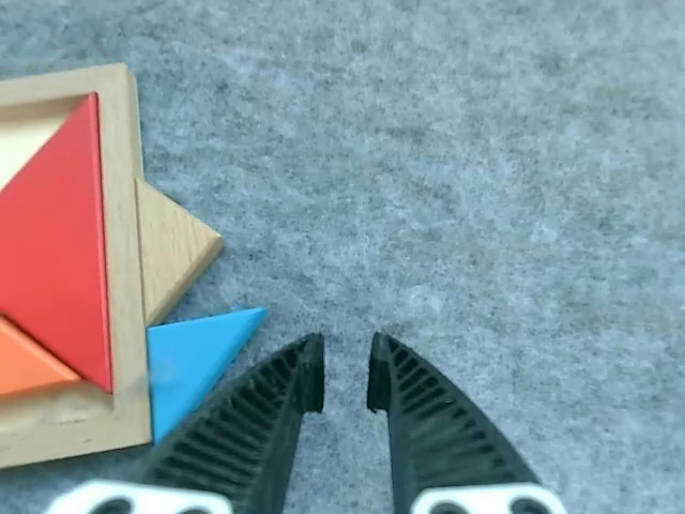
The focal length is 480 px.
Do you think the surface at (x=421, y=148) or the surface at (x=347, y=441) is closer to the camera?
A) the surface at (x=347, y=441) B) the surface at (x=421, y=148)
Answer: A
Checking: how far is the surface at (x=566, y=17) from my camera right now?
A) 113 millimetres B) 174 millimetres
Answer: B
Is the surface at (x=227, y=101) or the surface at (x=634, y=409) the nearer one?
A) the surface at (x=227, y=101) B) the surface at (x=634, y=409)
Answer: B
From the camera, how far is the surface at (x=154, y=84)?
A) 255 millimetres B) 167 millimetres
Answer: B
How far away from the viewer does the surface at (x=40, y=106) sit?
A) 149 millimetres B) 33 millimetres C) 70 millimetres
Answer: A
